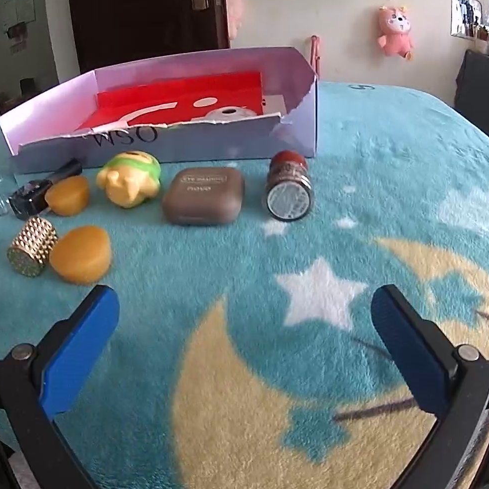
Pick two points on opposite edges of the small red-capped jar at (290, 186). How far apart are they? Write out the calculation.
True span ≈ 2.6 cm
Endpoints: (266, 182), (312, 190)
Apparent span = sqrt((312 - 266)^2 + (190 - 182)^2) = 47 px
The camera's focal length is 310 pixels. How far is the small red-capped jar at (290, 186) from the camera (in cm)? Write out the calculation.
Depth = focal length * true span / apparent span = 310 * 2.6 / 47 = 17.1 cm
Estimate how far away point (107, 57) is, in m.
1.173
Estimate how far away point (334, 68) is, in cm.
124.3
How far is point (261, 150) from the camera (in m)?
0.244
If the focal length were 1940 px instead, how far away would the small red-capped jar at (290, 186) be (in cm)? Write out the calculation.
Depth = focal length * true span / apparent span = 1940 * 2.6 / 47 = 107.3 cm
